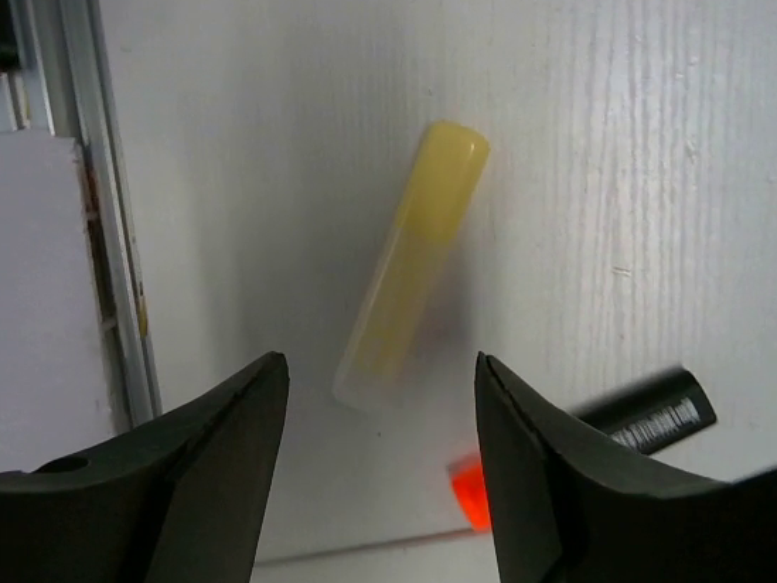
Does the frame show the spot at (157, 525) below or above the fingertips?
below

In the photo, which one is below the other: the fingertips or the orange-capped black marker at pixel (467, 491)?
the orange-capped black marker at pixel (467, 491)

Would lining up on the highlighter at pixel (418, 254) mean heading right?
yes

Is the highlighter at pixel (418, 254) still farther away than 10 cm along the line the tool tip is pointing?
no

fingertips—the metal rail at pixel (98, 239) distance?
approximately 17.0 cm

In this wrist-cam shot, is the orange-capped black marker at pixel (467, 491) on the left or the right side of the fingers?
right

